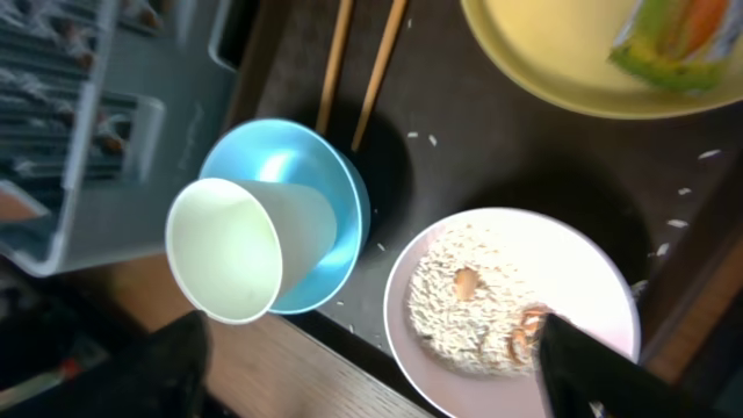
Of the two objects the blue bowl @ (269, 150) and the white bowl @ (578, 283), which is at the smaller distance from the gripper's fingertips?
white bowl

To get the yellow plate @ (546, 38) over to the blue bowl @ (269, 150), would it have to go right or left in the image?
left

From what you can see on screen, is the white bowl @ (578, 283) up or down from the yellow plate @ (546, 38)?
down

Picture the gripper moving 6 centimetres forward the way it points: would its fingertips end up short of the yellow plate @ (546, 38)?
yes

